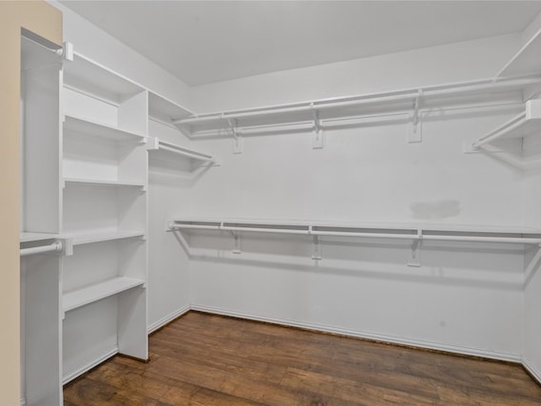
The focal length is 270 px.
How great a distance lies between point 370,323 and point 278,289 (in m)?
0.91

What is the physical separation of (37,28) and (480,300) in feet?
10.0

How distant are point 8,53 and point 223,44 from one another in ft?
6.69

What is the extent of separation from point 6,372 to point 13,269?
0.20 m

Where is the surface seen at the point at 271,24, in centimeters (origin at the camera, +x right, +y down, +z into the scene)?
(1, -136, 205)

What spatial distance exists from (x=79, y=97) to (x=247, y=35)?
1354mm

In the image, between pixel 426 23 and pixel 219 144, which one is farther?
pixel 219 144

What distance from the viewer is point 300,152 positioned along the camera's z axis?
8.78 ft

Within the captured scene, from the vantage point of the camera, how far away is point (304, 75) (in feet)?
8.75

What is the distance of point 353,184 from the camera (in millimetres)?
2500

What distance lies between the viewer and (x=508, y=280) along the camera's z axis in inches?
82.4

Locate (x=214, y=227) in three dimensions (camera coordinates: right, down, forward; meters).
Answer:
(-0.55, 0.24, 2.65)

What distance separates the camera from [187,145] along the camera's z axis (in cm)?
307

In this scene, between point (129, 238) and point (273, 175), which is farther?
point (273, 175)

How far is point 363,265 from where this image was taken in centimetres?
246

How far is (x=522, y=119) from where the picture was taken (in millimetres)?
1563

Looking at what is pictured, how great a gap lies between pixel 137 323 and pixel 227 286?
3.18 feet

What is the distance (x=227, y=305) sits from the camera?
116 inches

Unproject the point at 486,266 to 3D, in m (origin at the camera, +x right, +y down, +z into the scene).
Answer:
(1.73, 0.51, 2.14)

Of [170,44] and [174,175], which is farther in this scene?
[174,175]

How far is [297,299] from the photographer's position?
2682 mm

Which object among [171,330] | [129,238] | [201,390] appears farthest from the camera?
[171,330]

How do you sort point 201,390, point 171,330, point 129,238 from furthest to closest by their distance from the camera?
point 171,330
point 129,238
point 201,390
